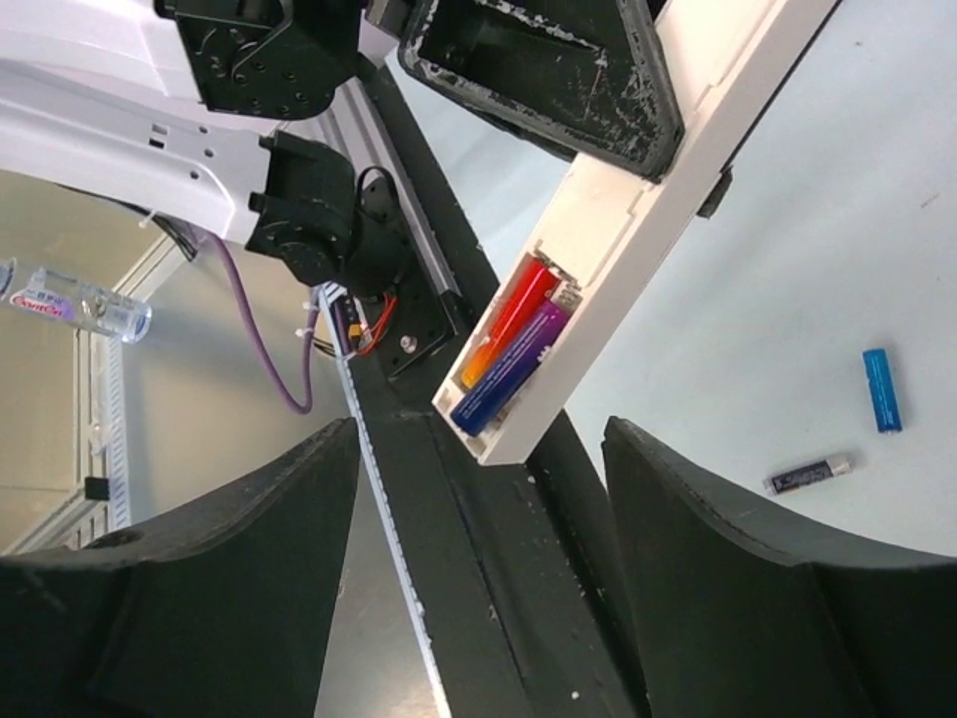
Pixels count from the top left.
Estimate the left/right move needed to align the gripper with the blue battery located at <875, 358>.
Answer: right by 20.2 cm
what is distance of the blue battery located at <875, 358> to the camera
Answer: 29.7 cm
